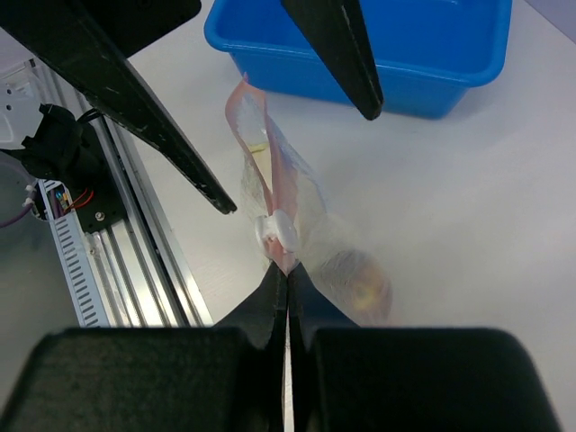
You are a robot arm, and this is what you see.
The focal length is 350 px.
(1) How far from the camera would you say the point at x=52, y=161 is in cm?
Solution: 45.5 cm
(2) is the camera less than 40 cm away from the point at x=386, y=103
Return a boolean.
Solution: false
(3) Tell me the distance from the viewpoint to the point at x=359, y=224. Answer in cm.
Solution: 49.8 cm
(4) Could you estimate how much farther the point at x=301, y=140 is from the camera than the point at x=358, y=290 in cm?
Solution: 9.1 cm
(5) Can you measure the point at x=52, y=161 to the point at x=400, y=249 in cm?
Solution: 47.6 cm
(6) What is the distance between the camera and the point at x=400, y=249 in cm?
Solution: 48.0 cm
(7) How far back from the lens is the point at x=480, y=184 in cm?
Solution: 49.9 cm
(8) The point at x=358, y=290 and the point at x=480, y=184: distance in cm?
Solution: 23.4 cm
